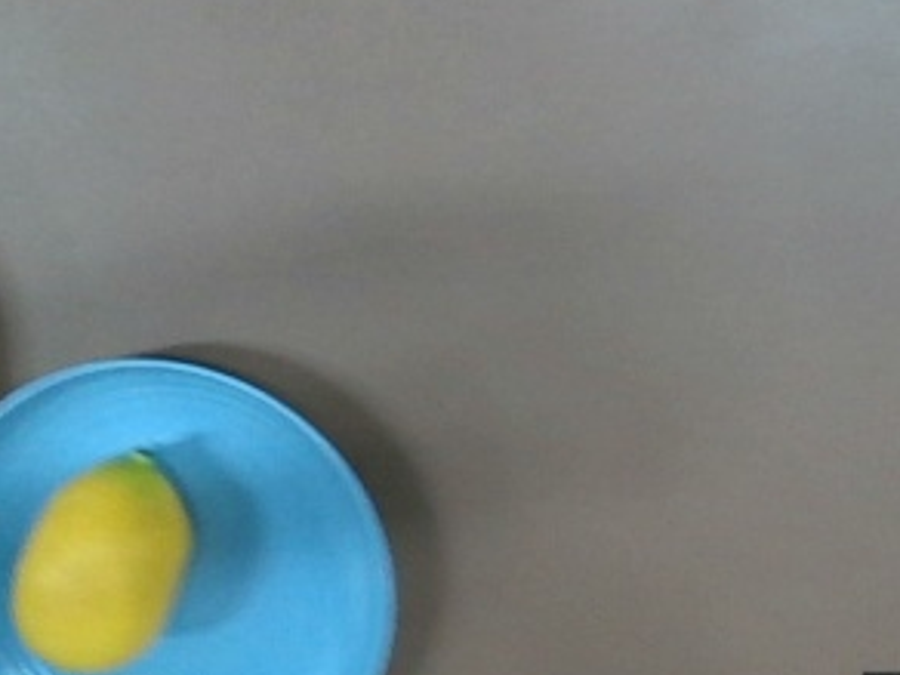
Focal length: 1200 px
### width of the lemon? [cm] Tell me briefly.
About 6.2 centimetres, judging by the image.

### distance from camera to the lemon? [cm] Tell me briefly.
Depth: 45.8 centimetres.

